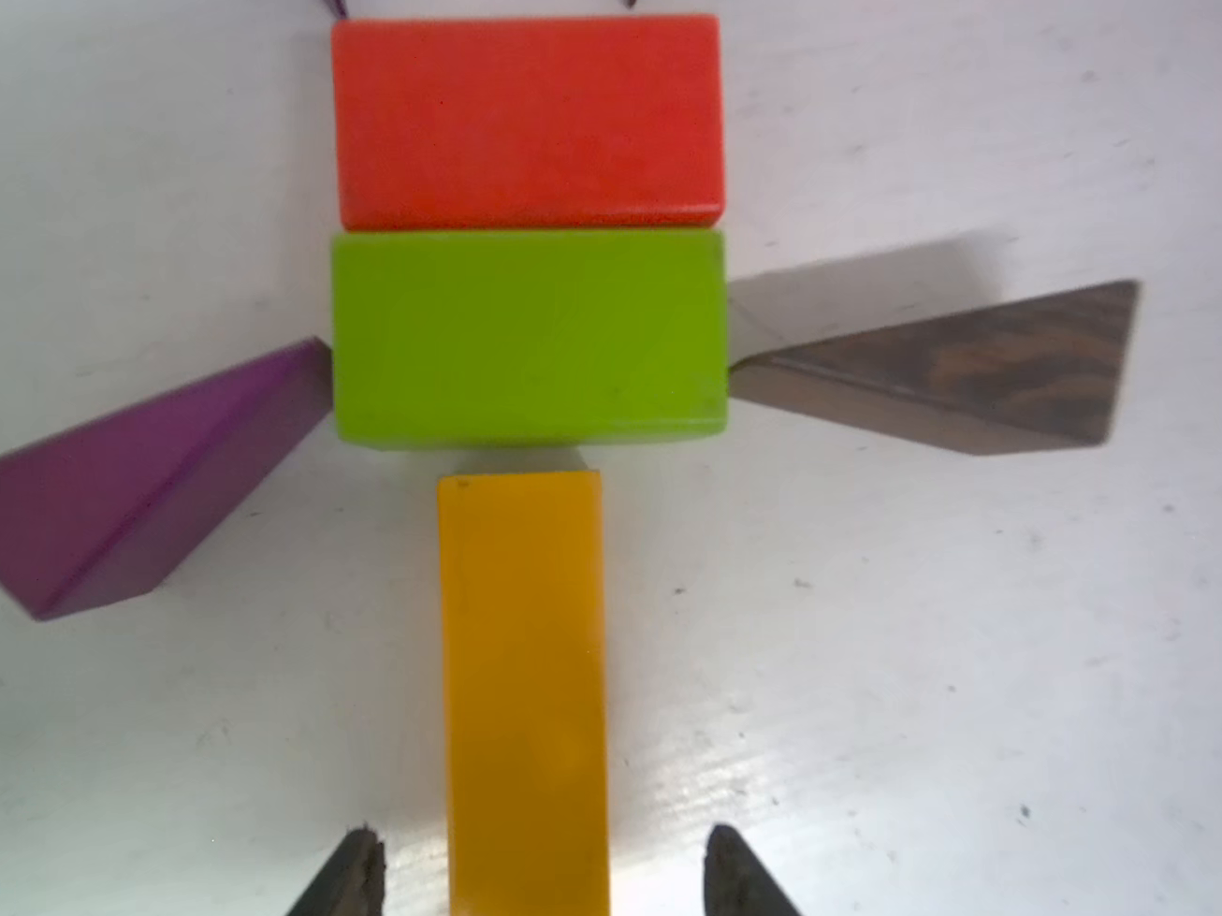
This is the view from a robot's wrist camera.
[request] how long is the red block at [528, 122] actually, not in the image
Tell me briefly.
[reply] Somewhere around 0.060 m.
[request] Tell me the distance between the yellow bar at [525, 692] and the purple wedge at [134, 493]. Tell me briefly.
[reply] Roughly 0.067 m.
